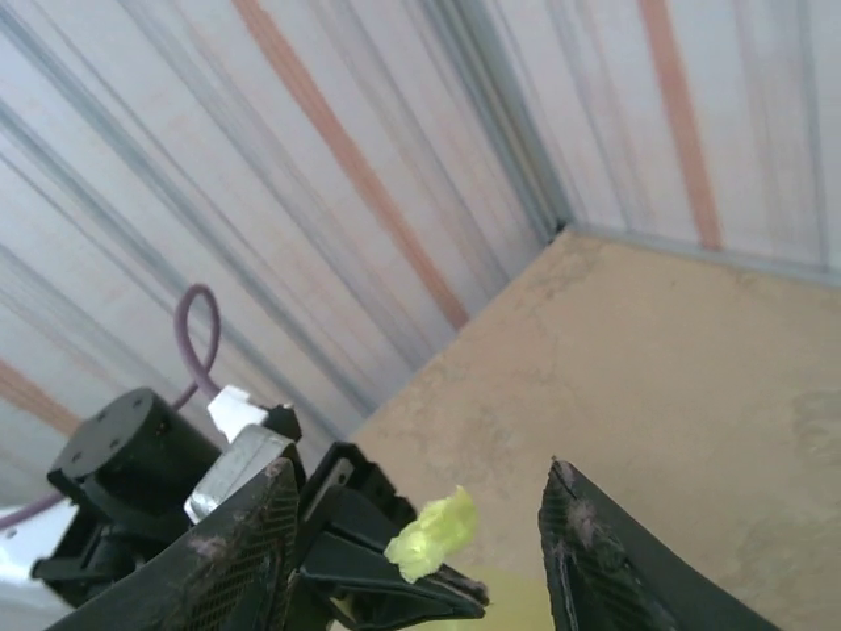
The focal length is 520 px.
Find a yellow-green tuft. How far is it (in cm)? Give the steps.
Pixel: (434, 531)
Endpoints: (418, 515), (452, 554)
Apparent size = sqrt((452 - 418)^2 + (554 - 515)^2) = 52 px
Physical size: about 2.0 cm
Depth = focal length * physical size / apparent size = 520 * 2.0 / 52 = 20.0 cm
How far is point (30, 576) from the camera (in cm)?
29.9
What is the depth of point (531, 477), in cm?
58.9
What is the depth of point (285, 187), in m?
0.727
